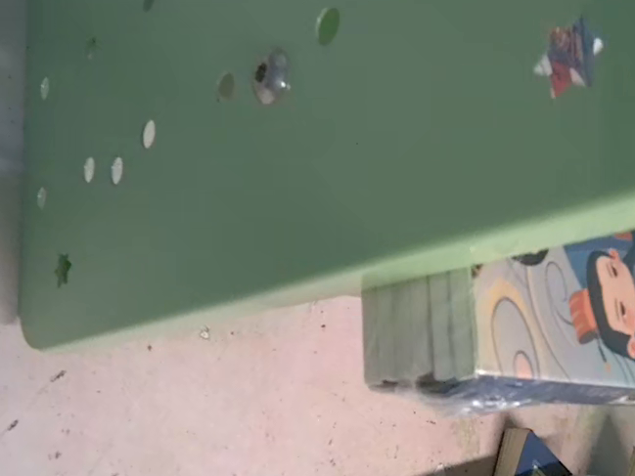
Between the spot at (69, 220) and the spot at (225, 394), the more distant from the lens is the spot at (225, 394).
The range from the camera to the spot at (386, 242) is 0.10 m.
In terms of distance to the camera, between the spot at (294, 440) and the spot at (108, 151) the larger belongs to the spot at (294, 440).
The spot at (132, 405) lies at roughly 0.23 m from the camera.
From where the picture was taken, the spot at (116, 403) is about 0.22 m away.
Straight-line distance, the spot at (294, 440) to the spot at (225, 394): 0.04 m.
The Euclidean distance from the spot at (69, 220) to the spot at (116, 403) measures 0.06 m.
